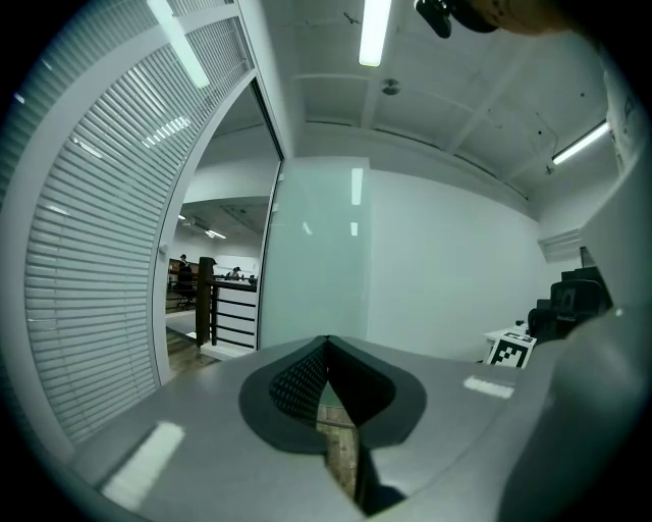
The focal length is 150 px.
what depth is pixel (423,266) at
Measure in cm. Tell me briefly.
Pixel (423,266) appears at a camera distance of 149.7 cm.
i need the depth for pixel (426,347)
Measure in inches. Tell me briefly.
Pixel (426,347) is at a depth of 54.0 in.
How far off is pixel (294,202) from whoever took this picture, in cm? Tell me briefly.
Pixel (294,202) lies at roughly 136.6 cm from the camera.
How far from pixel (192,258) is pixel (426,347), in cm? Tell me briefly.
Measured in 3D, the distance from pixel (426,347) to pixel (192,258) is 534.2 cm.
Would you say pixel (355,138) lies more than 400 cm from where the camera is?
no
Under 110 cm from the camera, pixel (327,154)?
no
